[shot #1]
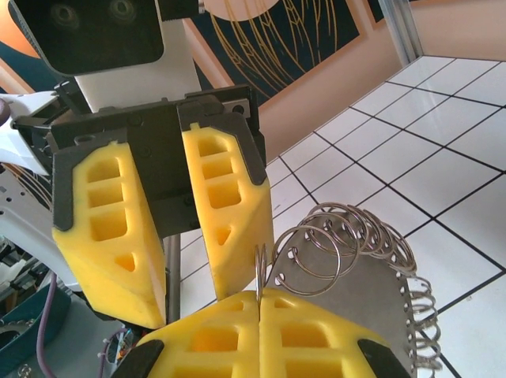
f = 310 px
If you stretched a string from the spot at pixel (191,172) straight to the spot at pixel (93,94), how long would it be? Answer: 72 mm
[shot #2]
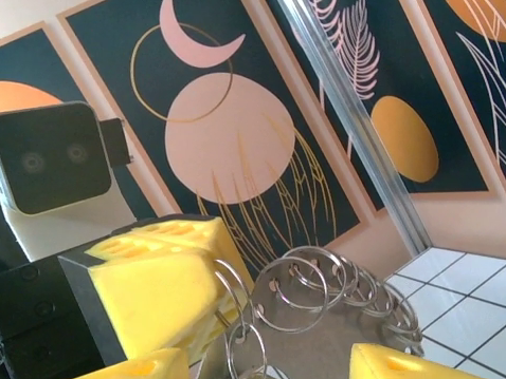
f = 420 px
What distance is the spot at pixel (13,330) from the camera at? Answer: 153 mm
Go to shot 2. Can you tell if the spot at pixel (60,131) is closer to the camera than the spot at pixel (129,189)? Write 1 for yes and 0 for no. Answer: 1
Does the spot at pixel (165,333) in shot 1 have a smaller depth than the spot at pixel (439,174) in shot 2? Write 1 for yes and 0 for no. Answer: 1
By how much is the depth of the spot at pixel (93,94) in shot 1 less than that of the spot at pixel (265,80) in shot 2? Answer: 699 mm
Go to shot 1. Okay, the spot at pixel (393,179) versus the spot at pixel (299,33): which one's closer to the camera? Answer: the spot at pixel (393,179)
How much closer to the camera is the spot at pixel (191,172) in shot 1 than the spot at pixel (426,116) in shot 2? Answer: 595 mm
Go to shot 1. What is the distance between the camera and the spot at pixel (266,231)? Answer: 107 mm
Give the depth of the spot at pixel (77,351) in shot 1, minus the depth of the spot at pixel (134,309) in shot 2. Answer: 497 mm
